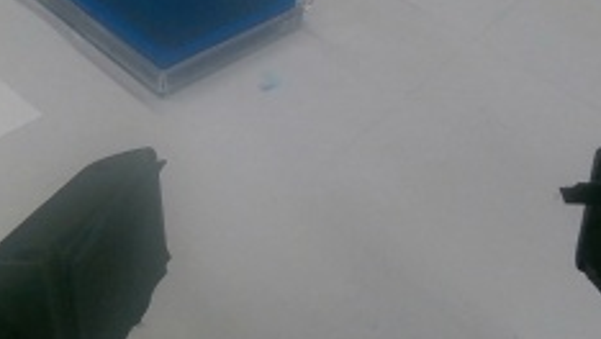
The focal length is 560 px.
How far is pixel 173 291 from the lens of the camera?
172mm

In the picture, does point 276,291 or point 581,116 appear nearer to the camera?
point 276,291

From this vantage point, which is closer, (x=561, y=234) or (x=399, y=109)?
(x=561, y=234)

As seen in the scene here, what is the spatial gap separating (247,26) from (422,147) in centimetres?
9.3

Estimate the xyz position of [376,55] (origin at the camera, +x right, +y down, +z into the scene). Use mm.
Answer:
(38, -56, 273)

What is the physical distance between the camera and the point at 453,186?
0.222m

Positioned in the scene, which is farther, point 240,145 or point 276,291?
point 240,145

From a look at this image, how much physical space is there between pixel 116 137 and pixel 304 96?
80 mm

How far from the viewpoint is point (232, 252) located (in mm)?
185

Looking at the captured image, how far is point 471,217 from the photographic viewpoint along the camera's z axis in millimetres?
212

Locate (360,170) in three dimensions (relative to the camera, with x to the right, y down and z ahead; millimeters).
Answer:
(24, 1, 219)

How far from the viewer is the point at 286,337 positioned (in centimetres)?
16.8

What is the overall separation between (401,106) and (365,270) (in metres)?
0.091

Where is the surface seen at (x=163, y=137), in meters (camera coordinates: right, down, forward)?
(-0.051, -0.012, 0.213)

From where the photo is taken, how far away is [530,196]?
226 mm

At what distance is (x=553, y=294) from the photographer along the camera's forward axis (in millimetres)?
194

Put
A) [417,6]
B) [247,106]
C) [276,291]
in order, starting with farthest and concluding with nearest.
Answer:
[417,6] > [247,106] > [276,291]

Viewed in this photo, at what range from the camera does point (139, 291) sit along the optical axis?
3.32 inches

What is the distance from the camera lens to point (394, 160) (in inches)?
8.90

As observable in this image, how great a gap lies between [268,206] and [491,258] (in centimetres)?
8.3

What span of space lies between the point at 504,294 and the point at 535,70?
147 mm

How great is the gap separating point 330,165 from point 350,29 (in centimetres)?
9.7

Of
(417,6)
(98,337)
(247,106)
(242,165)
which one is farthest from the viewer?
(417,6)
